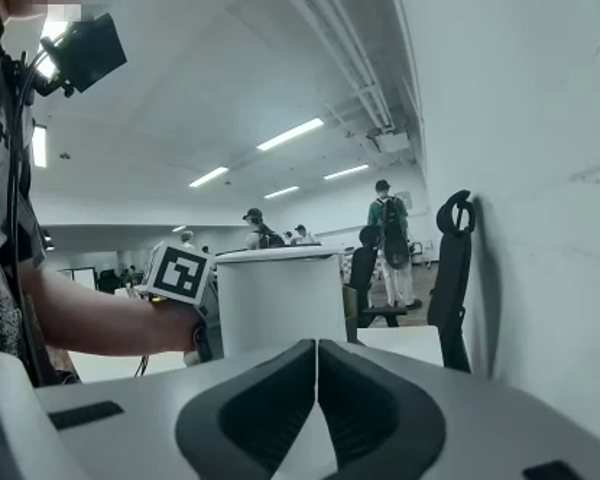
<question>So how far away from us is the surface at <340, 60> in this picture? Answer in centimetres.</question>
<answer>The distance from the camera to the surface at <340, 60> is 175 centimeters.</answer>
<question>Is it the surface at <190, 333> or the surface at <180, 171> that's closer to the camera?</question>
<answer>Between the surface at <190, 333> and the surface at <180, 171>, the lens is nearest to the surface at <190, 333>.</answer>
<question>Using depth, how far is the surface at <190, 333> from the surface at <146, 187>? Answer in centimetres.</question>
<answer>distance from the surface at <190, 333> to the surface at <146, 187> is roughly 579 centimeters</answer>
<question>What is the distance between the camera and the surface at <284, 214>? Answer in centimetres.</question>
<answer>The surface at <284, 214> has a depth from the camera of 617 centimeters.</answer>
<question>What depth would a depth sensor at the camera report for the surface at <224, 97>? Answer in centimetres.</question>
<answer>The depth of the surface at <224, 97> is 311 centimeters.</answer>
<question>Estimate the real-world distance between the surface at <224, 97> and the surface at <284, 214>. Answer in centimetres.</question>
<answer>Straight-line distance, the surface at <224, 97> to the surface at <284, 214>: 355 centimeters.</answer>
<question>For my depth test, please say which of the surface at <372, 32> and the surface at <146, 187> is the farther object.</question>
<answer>Between the surface at <372, 32> and the surface at <146, 187>, the object deeper in the scene is the surface at <146, 187>.</answer>
